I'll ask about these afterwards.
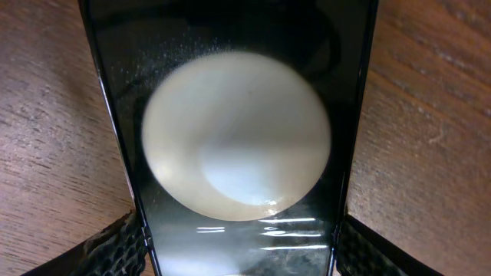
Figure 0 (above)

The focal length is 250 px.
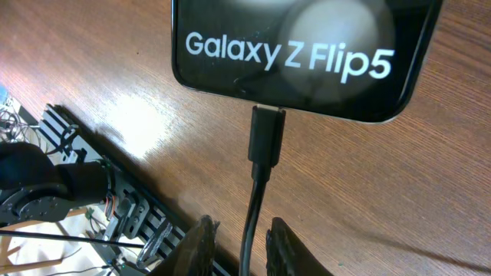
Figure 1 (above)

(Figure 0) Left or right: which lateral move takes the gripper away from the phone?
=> right
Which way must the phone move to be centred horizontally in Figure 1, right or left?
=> left
